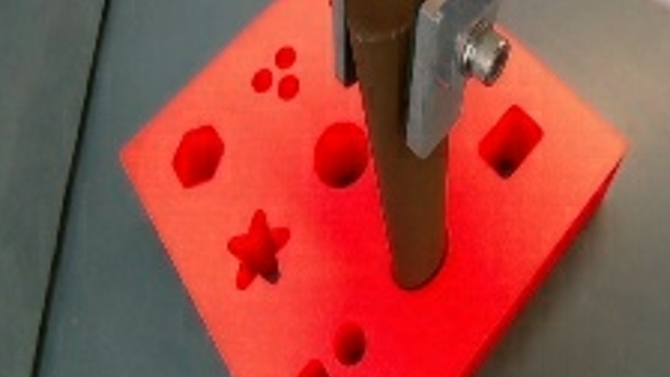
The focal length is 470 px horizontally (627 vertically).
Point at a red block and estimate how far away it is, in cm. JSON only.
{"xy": [342, 369], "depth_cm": 24.2}
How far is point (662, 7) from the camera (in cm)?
35.2
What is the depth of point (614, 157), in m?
0.262
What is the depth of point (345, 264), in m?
0.262
